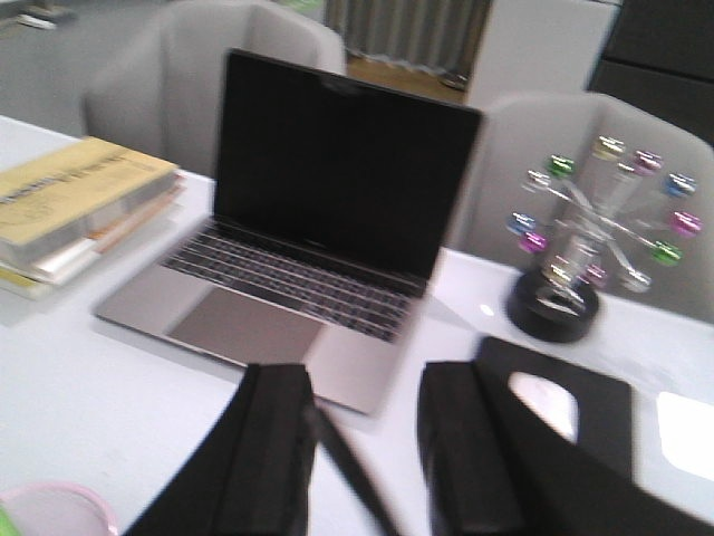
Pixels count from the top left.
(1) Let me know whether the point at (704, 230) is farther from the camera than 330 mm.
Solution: yes
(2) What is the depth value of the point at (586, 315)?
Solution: 606 mm
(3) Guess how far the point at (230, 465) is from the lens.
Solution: 79 mm
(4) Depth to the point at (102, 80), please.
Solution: 978 mm
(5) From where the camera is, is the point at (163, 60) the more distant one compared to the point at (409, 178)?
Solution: yes
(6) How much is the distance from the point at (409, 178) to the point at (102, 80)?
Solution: 666 mm
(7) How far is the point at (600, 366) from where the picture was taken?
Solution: 589 mm
